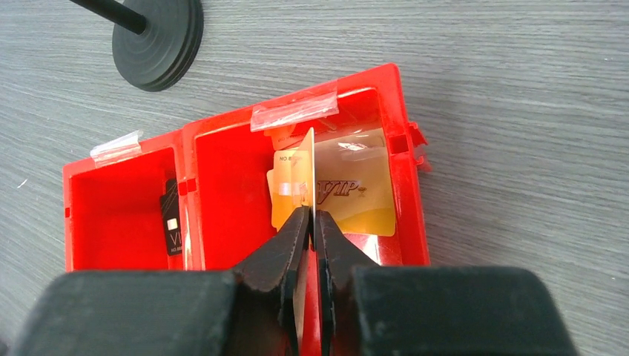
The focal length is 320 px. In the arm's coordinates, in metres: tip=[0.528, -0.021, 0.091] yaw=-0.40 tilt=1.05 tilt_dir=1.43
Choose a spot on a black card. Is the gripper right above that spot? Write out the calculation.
Black card: at (169, 199)
Spot straight below the gripper: (348, 215)
Gap right in the picture ≈ -0.166 m
Gap up in the picture ≈ 0.012 m
Picture right, in the arm's axes = (cos(yaw), sin(yaw)) = (cos(-0.40), sin(-0.40)) = (0.921, -0.389)
Picture up, in the arm's axes = (-sin(yaw), cos(yaw)) = (0.389, 0.921)
Move = gap right × picture right + gap up × picture up = -0.166 × (0.921, -0.389) + 0.012 × (0.389, 0.921) = (-0.148, 0.076) m
New position = tip + move = (0.528, -0.021) + (-0.148, 0.076) = (0.380, 0.055) m
Distance to move = √((-0.148)² + 0.076²) = 0.166 m
Lined up (within 0.02 m)? 0.166 ≥ 0.02, so no
